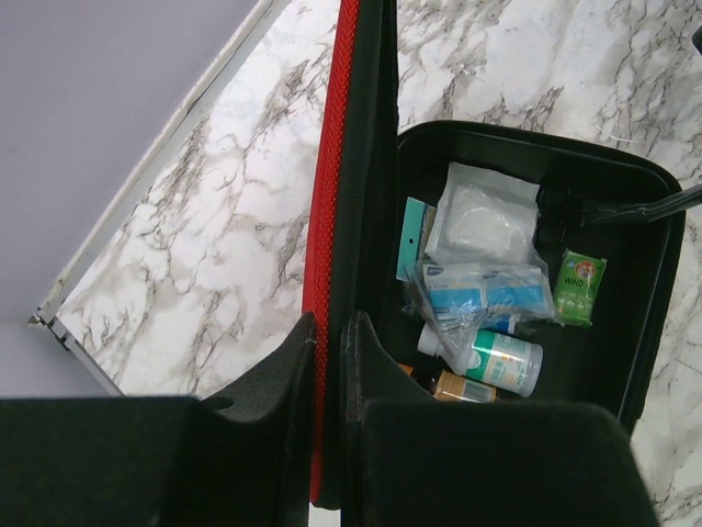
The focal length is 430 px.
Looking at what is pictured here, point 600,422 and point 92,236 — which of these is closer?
point 600,422

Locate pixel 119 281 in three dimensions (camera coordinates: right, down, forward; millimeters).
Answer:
(-285, 15, 516)

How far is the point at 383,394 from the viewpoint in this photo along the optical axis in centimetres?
8.0

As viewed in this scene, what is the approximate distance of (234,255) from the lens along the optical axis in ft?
1.584

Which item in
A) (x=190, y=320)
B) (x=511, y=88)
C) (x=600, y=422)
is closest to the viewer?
(x=600, y=422)

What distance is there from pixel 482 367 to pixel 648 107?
0.962 ft

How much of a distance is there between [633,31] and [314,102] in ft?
1.076

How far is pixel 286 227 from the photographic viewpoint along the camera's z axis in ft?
1.549

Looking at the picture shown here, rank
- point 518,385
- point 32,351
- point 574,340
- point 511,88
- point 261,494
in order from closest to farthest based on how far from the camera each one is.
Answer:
1. point 261,494
2. point 518,385
3. point 574,340
4. point 511,88
5. point 32,351

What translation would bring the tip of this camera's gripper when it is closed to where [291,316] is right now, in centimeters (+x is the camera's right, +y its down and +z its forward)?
(-6.0, 3.2, 30.6)

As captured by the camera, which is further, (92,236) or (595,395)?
(92,236)

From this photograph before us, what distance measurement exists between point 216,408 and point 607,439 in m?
0.057

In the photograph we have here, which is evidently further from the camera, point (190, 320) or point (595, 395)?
point (190, 320)

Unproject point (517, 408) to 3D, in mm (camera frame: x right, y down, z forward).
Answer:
(13, 11, 34)

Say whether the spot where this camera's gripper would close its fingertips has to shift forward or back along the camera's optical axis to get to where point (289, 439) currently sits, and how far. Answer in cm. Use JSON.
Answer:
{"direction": "back", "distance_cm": 7.1}

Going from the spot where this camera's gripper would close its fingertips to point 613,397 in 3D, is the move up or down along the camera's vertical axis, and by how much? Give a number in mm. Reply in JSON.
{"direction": "down", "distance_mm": 77}

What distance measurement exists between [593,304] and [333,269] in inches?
12.63

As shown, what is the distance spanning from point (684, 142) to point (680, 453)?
0.897 feet

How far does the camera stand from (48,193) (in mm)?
485

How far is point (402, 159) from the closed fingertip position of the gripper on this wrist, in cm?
26.6

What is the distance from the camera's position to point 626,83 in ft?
1.338

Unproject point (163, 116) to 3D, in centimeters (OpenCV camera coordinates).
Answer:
(-23.9, -19.0, 53.4)

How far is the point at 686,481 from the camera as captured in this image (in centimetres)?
35.0

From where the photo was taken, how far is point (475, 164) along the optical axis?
0.398m

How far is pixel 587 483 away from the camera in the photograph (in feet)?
0.101

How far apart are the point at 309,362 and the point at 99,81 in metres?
0.481

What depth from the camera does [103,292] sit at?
1.704ft
